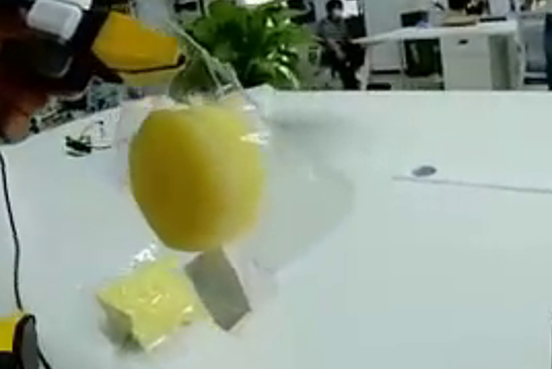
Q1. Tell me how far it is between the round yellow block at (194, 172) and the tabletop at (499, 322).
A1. 29.2 centimeters.

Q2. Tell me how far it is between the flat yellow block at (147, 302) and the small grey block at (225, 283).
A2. 21.3 centimeters.

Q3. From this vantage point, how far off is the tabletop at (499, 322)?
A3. 31.5 centimeters.

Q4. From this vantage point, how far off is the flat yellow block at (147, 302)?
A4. 36.5 centimeters.

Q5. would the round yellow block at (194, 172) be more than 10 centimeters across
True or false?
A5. False.

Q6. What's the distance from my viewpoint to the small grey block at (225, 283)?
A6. 20.0 centimeters.

